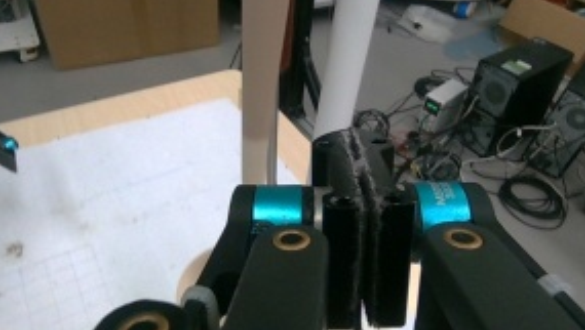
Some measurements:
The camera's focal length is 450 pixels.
The spot at pixel [425, 191] and the spot at pixel [393, 124] differ in depth, and the closer of them is the spot at pixel [425, 191].
The camera depth at the spot at pixel [460, 27] is 8.4 feet.
Between the spot at pixel [425, 191] and the spot at pixel [460, 27], the distance is 9.1 feet.
Between the spot at pixel [384, 13] and the spot at pixel [29, 99], the lens is nearest to the spot at pixel [29, 99].
In the real scene, the spot at pixel [130, 201] and the spot at pixel [395, 242] are separated by 1.7 feet, point to point.
Comparing how far the spot at pixel [130, 201] and the spot at pixel [395, 242] are from the camera, the farther is the spot at pixel [130, 201].
Measured point to point, the spot at pixel [384, 13] and the spot at pixel [29, 99] are 6.3 feet apart.
